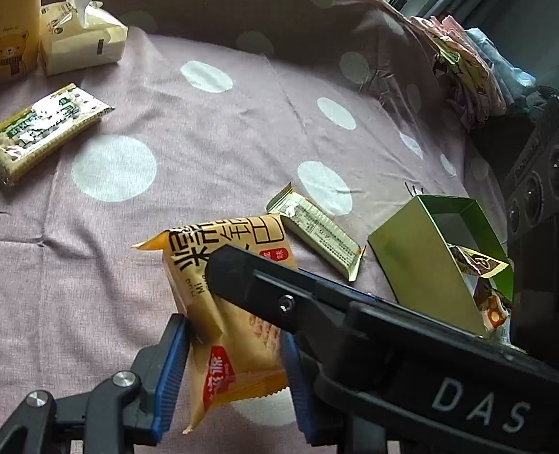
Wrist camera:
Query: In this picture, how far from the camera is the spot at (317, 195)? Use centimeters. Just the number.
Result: 28.9
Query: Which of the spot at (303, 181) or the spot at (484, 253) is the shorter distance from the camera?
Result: spot at (303, 181)
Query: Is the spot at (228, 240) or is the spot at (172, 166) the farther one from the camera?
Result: spot at (172, 166)
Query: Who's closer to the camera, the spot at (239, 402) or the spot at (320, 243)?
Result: spot at (239, 402)
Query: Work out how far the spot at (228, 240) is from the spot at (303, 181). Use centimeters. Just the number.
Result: 18.8
